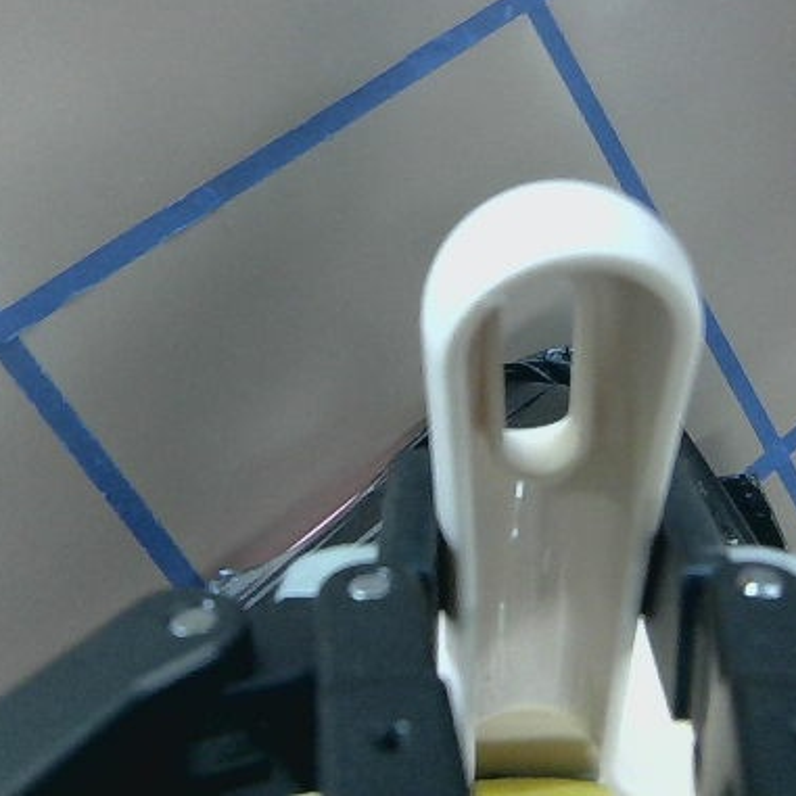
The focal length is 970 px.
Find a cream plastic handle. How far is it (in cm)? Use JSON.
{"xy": [548, 512], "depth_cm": 15.3}
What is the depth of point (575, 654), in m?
0.165
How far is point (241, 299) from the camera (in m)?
0.383
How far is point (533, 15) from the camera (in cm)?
42.5
